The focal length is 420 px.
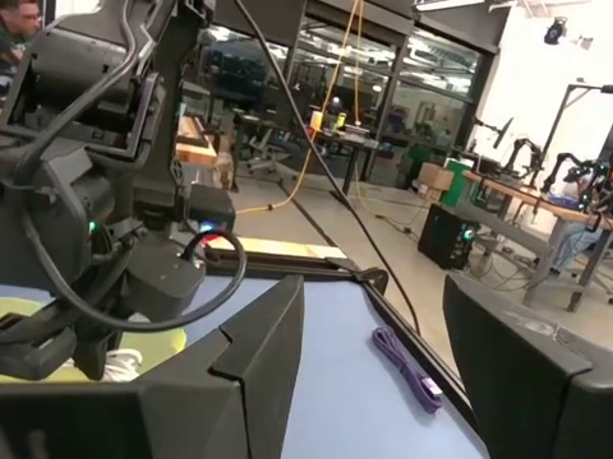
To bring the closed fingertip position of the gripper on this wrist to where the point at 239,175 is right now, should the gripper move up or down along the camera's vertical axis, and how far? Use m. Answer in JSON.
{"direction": "up", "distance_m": 0.627}

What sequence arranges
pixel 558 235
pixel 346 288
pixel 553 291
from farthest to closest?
pixel 553 291 → pixel 558 235 → pixel 346 288

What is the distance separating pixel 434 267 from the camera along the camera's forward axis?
338.5 centimetres

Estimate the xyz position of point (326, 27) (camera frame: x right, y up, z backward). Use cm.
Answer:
(21.7, 216.7, -439.7)

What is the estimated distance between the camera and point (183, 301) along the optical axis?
0.311 m

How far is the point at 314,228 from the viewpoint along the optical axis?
140.98 inches

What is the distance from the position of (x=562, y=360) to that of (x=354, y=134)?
4.384 meters

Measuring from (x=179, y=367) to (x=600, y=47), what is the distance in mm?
5527

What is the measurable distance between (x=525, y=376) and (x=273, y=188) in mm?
4527

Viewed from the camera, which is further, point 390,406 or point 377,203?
point 377,203

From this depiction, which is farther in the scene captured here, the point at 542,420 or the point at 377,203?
the point at 377,203

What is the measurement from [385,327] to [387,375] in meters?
0.123

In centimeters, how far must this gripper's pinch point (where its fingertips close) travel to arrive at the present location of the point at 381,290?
68.3

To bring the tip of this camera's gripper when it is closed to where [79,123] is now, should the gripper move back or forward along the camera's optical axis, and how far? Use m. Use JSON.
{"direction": "forward", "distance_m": 0.156}

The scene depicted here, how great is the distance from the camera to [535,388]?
0.211ft

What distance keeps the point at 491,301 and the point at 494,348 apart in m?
0.011

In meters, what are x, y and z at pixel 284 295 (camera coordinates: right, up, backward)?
(-0.005, -0.014, -0.091)

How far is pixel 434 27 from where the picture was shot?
4.655 meters

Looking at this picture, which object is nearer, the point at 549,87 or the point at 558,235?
the point at 558,235

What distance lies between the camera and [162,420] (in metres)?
0.038

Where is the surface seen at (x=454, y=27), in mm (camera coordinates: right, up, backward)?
(1736, 2384, -4689)

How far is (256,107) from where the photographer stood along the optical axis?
446.2 centimetres

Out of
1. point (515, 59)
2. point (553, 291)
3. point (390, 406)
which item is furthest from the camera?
point (515, 59)

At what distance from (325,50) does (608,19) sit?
3.034m

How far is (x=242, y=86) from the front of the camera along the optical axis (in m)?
4.378

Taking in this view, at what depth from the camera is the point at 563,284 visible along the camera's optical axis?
116.84 inches

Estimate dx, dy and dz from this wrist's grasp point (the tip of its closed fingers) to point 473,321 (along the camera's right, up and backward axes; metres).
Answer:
(0.015, -0.002, 0.022)
